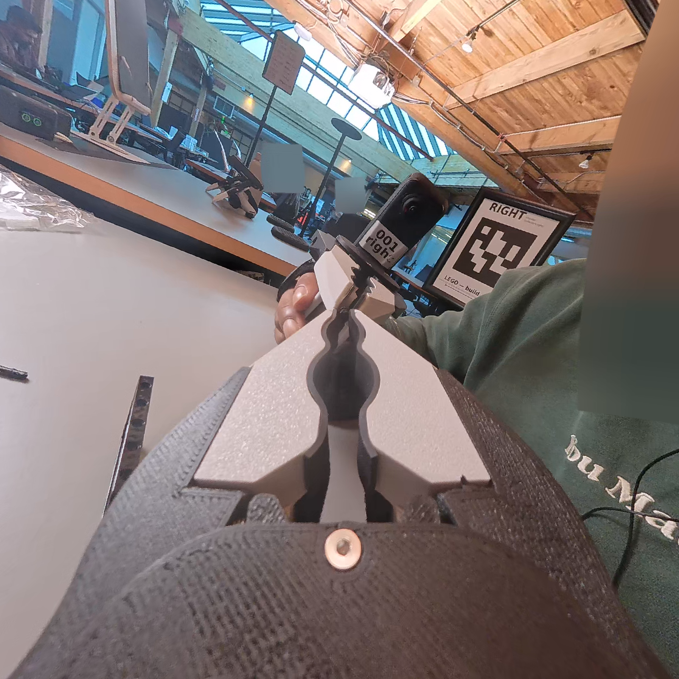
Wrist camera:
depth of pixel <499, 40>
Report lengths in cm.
Pixel <499, 40> sits about 339.2 cm away.
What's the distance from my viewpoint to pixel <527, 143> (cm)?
That's 456.8 cm.
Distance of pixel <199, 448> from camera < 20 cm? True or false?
True
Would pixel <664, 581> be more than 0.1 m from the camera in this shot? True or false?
True
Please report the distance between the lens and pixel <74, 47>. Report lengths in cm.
395.3 cm or so.
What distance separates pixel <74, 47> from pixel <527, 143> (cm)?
Around 628.0 cm.
